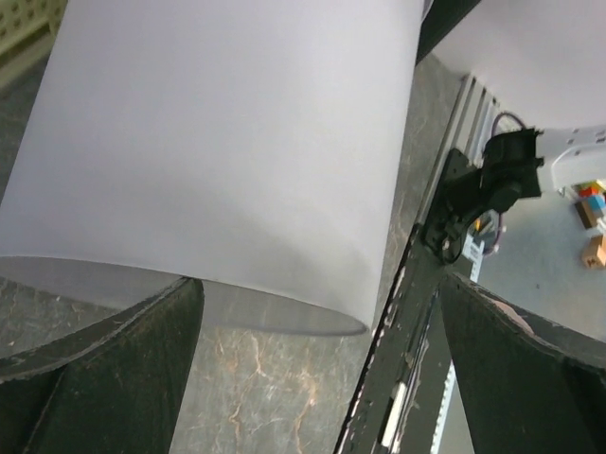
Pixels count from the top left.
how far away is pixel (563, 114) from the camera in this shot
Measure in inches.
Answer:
about 29.3 inches
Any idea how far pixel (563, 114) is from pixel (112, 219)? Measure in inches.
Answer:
about 33.6 inches
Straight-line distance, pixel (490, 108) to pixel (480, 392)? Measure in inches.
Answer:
about 30.6 inches
